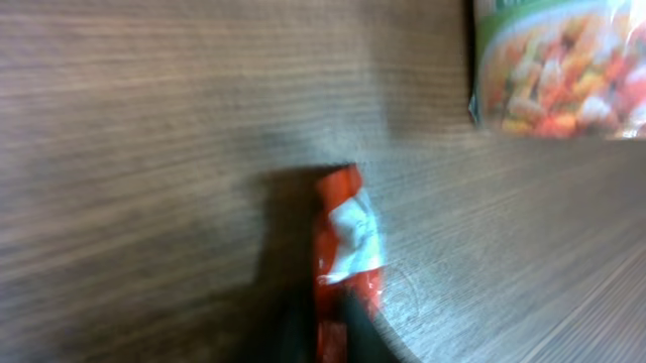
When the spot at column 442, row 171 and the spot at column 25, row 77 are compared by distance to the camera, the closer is the spot at column 25, row 77.
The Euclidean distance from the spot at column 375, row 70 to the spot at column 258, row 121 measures 4.7 centimeters.
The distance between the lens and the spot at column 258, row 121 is 9.1 centimeters.
